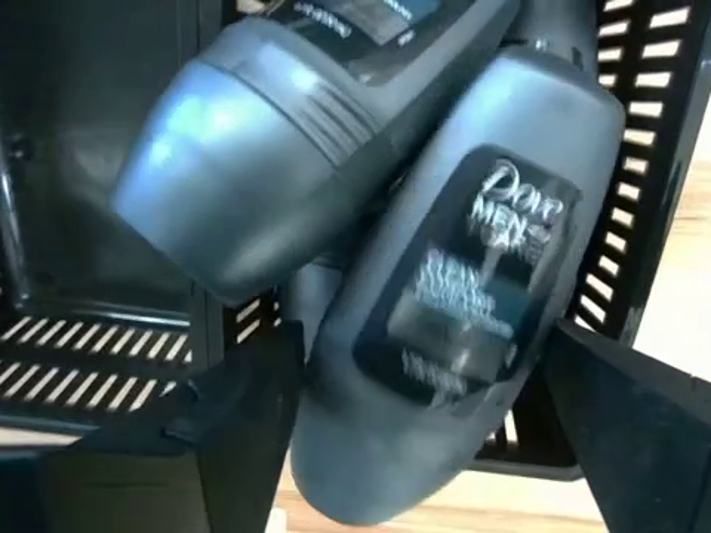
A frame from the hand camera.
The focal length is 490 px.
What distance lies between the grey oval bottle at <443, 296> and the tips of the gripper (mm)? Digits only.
27

